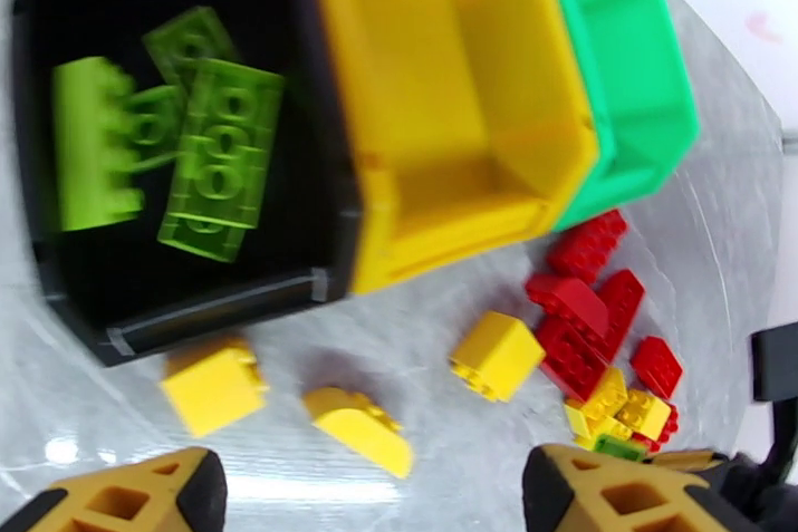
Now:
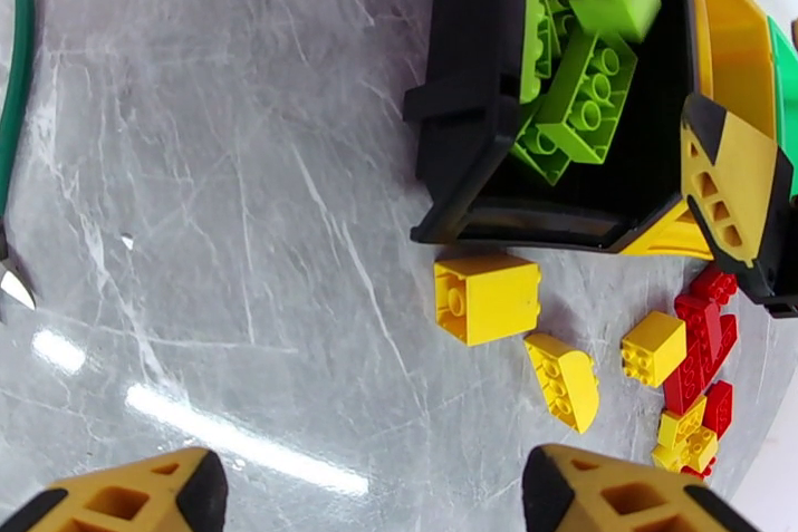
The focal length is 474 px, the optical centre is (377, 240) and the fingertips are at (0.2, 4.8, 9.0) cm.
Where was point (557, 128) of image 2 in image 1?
[183, 215]
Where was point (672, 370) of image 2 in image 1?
[530, 372]
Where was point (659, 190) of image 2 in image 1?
[326, 231]
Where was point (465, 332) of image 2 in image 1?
[189, 427]
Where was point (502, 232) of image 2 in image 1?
[184, 331]
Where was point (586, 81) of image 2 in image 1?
[200, 145]
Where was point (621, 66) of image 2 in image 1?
[257, 98]
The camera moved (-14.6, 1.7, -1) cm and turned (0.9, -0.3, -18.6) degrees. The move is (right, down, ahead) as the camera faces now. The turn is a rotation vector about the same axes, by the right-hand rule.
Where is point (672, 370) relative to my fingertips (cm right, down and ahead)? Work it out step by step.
Same point in image 1: (530, 372)
Lens distortion: too large to triangulate
Depth ≈ 26.5 cm
Right of the camera ≈ 20.4 cm
Down from the camera ≈ 9.0 cm
Offset = (right, down, depth) - fingertips = (20.4, 9.0, 26.5) - (0.2, 4.8, 9.0) = (20.2, 4.2, 17.5) cm
If I closed now, would that point be between the fingertips? no
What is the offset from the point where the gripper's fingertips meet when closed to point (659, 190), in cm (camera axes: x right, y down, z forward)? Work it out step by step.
Same point in image 1: (326, 231)
Lens distortion: too large to triangulate
Depth ≈ 18.7 cm
Right of the camera ≈ 13.0 cm
Down from the camera ≈ -2.3 cm
Offset = (right, down, depth) - fingertips = (13.0, -2.3, 18.7) - (0.2, 4.8, 9.0) = (12.8, -7.1, 9.7) cm
If I closed now, would that point be between the fingertips? no
